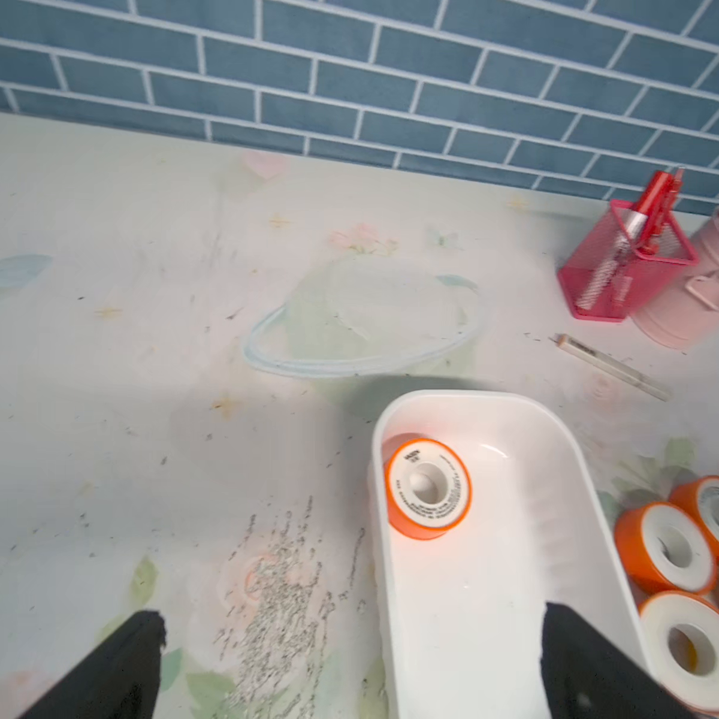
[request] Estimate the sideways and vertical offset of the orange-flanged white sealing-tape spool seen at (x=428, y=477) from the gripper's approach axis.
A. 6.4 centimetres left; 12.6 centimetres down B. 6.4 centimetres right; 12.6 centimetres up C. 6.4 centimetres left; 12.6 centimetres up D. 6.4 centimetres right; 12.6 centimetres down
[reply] D.
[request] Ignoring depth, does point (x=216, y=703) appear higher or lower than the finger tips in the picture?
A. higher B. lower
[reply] B.
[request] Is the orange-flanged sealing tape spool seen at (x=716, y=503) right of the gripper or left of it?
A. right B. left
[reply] A.
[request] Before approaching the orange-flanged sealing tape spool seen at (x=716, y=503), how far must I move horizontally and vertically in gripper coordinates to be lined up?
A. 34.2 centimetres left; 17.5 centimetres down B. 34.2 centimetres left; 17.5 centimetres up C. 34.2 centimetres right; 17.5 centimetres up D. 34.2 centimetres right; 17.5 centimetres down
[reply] D.
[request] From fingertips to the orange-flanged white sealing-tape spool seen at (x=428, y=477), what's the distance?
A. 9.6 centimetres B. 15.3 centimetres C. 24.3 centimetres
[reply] C.
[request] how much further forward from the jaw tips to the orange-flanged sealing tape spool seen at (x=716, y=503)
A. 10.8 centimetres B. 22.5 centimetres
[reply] B.
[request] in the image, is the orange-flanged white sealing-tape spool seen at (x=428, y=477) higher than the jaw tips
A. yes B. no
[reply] A.
